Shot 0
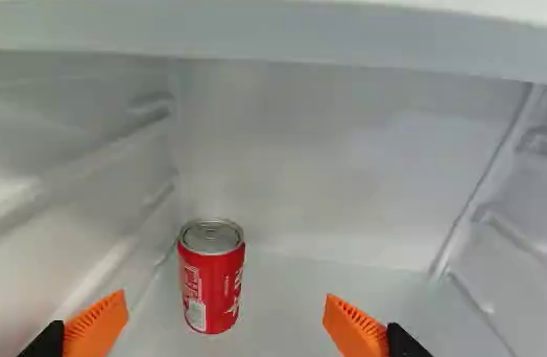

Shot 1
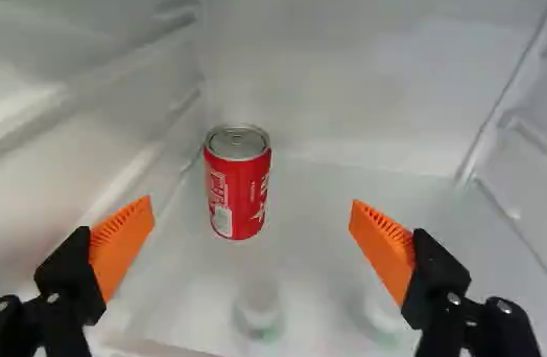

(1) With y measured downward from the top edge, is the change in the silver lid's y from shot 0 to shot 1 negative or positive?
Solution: negative
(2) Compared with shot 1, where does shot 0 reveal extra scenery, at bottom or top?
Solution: top
